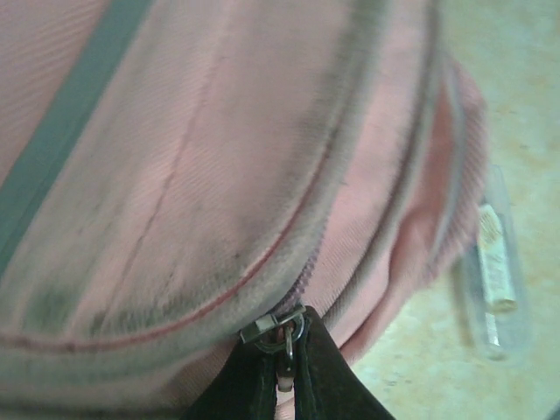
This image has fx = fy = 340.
what is distance of the spot at (390, 334) to the camera
Round it. About 9 inches.
Depth estimate for the spot at (479, 23), please. Round it. About 11 inches.
What is the depth value of the spot at (412, 310)? Round it. About 9 inches.
I'd like the distance from the camera to the spot at (522, 368). Round it. About 10 inches.
How far away does the spot at (507, 33) sit from the point where this was shot? Round it. About 11 inches.
Calculate the distance from the spot at (412, 310) to the spot at (390, 334). Round it. About 1 inch.
depth of the spot at (529, 268)
Round it. About 10 inches.
